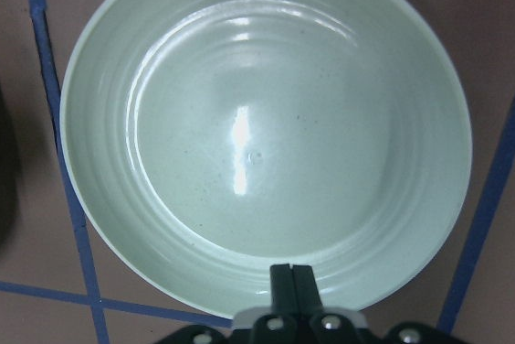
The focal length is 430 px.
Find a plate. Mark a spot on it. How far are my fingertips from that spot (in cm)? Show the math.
Where the fingertips would meet: at (292, 289), depth ≈ 15.9 cm
Plate: at (259, 118), depth ≈ 21.5 cm
Forward = object depth - fingertip depth = 21.5 - 15.9 = 5.6 cm
Right of the fingertips ≈ -1.3 cm
Down from the fingertips ≈ -7.2 cm
Distance = sqrt(forward^2 + right^2 + down^2) = sqrt(5.6^2 + (-1.3)^2 + (-7.2)^2) = 9.2 cm
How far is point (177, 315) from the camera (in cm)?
30.4
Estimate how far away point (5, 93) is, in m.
0.238
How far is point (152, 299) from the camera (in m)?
0.300
